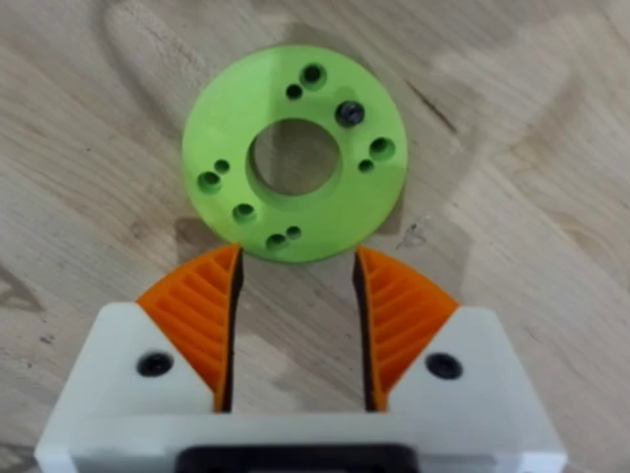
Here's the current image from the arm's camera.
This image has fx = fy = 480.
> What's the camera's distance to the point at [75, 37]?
0.181 m.
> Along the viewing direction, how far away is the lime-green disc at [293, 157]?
0.208 m.
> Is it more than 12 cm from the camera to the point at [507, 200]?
Yes.
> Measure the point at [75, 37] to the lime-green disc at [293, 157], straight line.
0.098 m.
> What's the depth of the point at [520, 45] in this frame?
0.194 m.
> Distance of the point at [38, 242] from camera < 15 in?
Yes.
